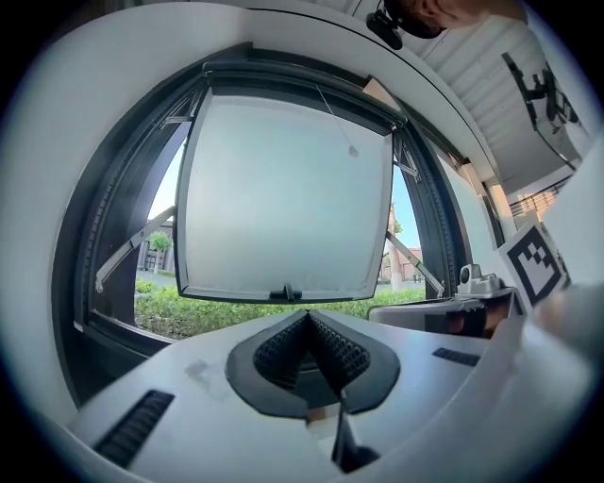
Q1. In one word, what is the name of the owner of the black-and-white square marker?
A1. Unknown

Q2. Please report the distance between the lens and the sash at x=284, y=189. Use cm. Format: JSON
A2. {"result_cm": 46.3}

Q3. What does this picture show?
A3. A fisheye view over a white gripper with black jaws, facing a dark-framed window that is tilted open onto green hedges outside.

Q4. Which one's further back, point x=346, y=139 or point x=373, y=262? Format: JSON
A4. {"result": "point x=373, y=262"}

Q5. Taking 110 centimeters as the threshold, is point x=307, y=276 beyond it from the camera? Format: JSON
A5. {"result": false}

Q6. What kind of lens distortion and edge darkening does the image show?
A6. Fisheye curvature with dark corners

